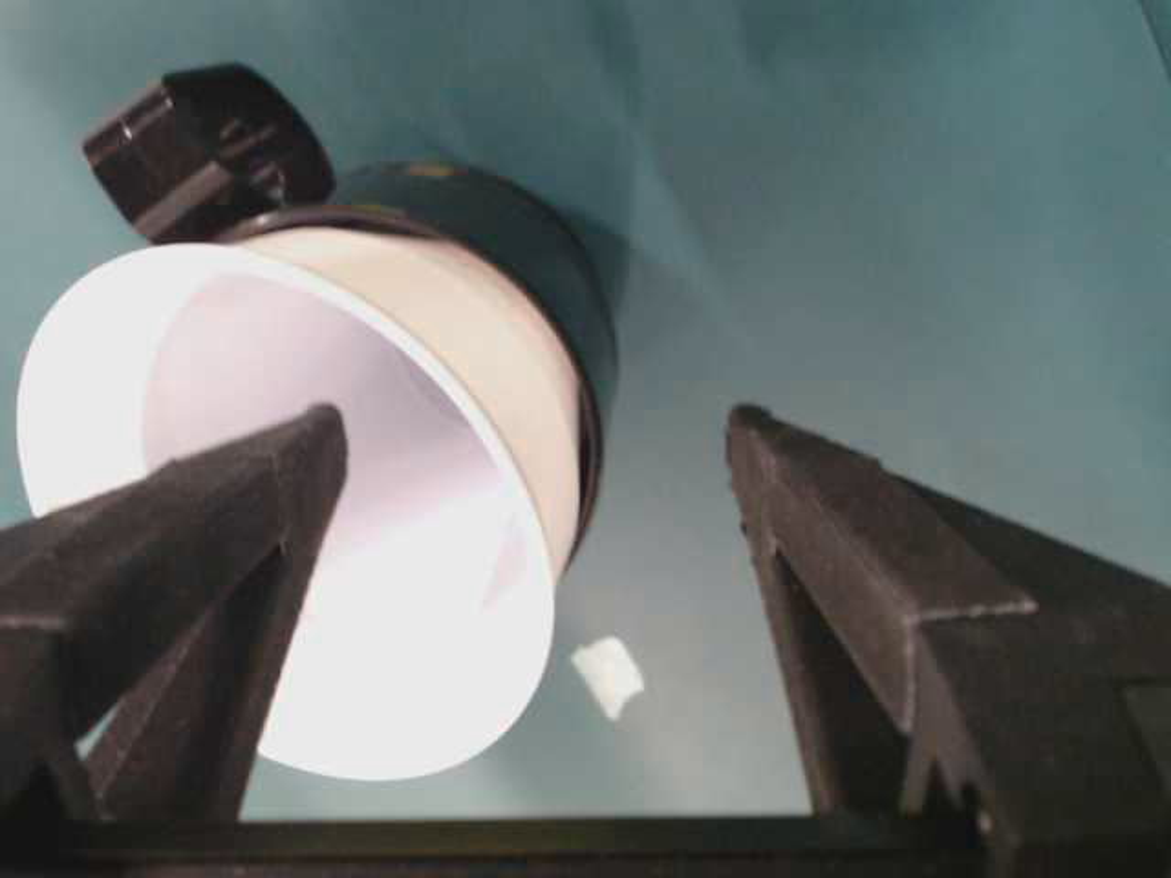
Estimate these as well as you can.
The small pale scrap is approximately 0.012 metres in width.
The small pale scrap has a depth from the camera of 0.267 metres.
